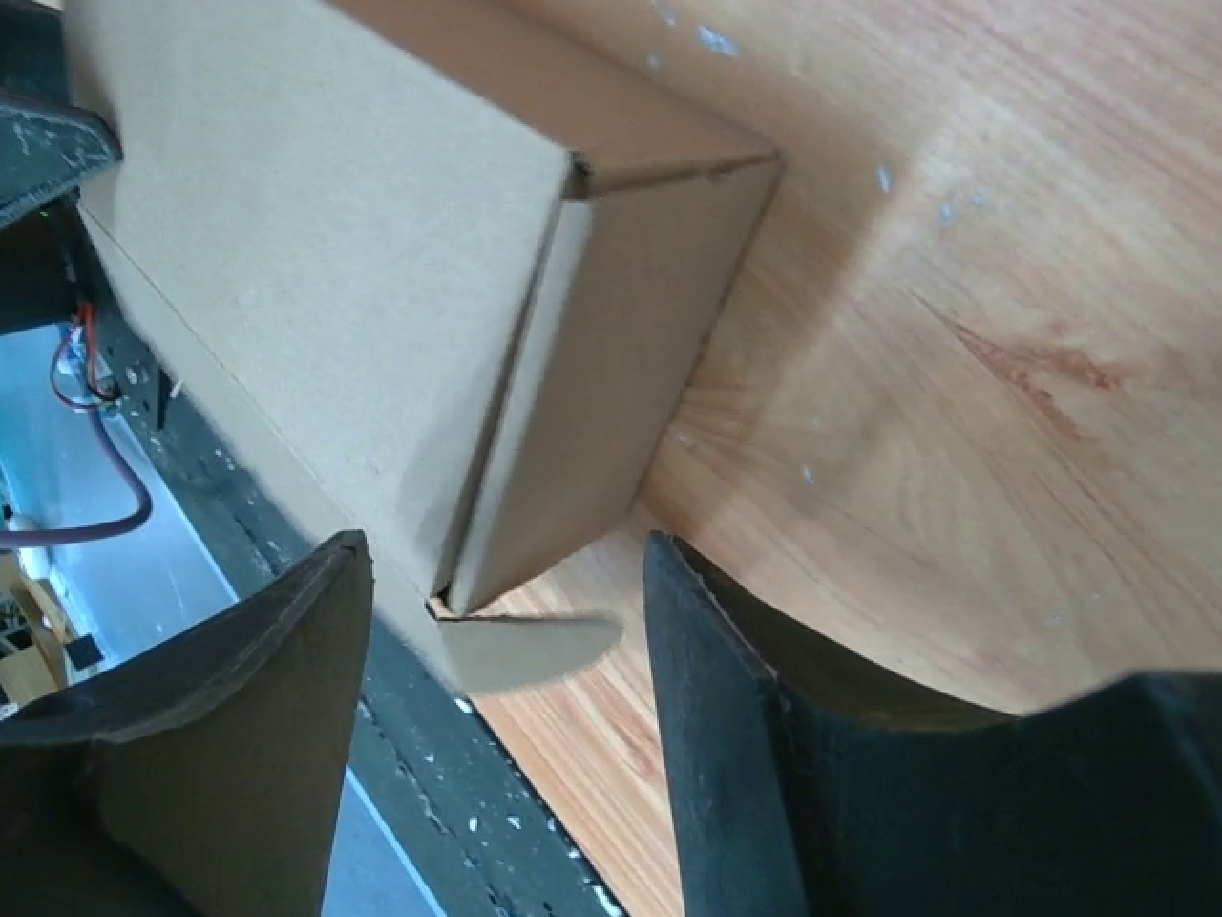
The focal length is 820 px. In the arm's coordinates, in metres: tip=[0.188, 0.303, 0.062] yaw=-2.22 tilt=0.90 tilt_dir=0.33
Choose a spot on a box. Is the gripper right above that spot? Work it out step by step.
Box: pixel (421, 220)
Going straight down, the gripper lands at: (497, 541)
Error right in the picture ≈ -0.009 m
Error up in the picture ≈ 0.058 m
Picture right, in the arm's axes = (cos(yaw), sin(yaw)) = (cos(-2.22), sin(-2.22)) = (-0.605, -0.797)
Picture up, in the arm's axes = (-sin(yaw), cos(yaw)) = (0.797, -0.605)
Move = error right × picture right + error up × picture up = -0.009 × (-0.605, -0.797) + 0.058 × (0.797, -0.605) = (0.052, -0.028) m
Goal = tip + move = (0.188, 0.303) + (0.052, -0.028) = (0.240, 0.275) m
Length of the move = √(0.052² + (-0.028)²) = 0.059 m
Lined up (within 0.02 m)? 0.059 ≥ 0.02, so no
